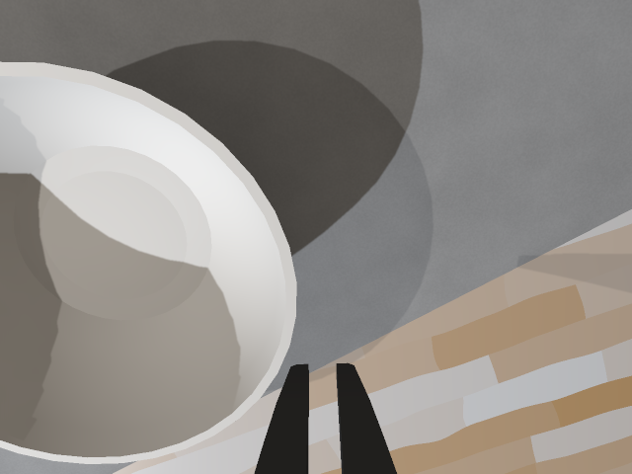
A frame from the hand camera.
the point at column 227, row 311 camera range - 17.3 centimetres
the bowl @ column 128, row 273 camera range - 17.7 centimetres
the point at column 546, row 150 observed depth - 17.0 centimetres
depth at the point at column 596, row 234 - 18.5 centimetres
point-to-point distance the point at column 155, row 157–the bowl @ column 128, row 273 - 4.5 centimetres
